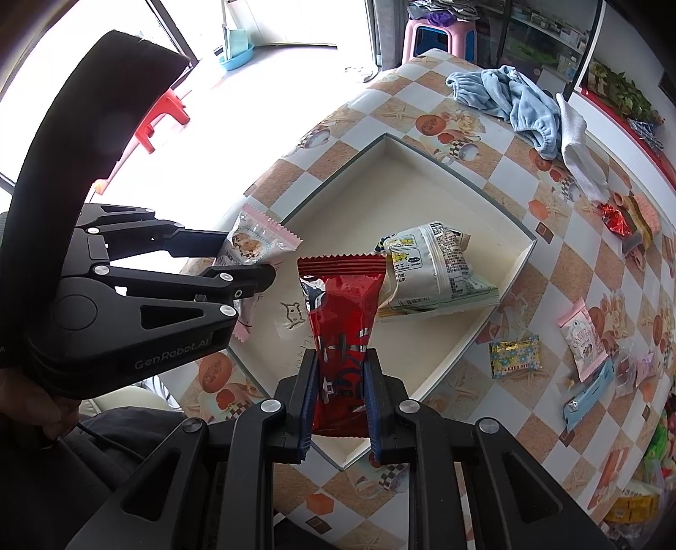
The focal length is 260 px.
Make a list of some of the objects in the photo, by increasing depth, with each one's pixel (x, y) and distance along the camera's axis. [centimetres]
1. white snack bag: [429, 273], 18.7 cm
2. red plastic stool: [169, 103], 111.9 cm

